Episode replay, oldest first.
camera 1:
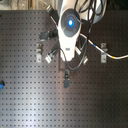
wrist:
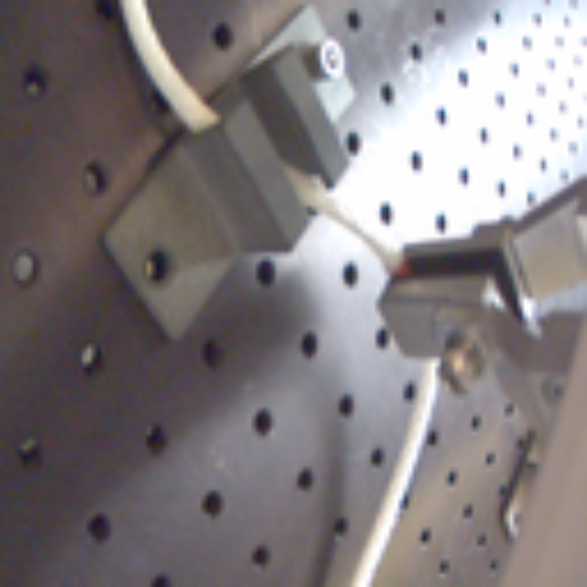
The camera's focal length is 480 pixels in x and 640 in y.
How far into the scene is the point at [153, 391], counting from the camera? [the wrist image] Roughly 12.6 centimetres from the viewpoint.
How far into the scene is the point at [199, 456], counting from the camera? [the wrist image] The point at [199, 456] sits about 13.5 centimetres away.
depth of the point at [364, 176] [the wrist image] Around 16.9 centimetres.
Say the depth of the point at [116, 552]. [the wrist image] Its depth is about 12.0 centimetres.
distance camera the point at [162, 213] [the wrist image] Around 12.1 centimetres.
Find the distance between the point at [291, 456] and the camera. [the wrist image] 15.5 centimetres, roughly.
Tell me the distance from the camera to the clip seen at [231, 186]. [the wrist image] 11.6 centimetres.
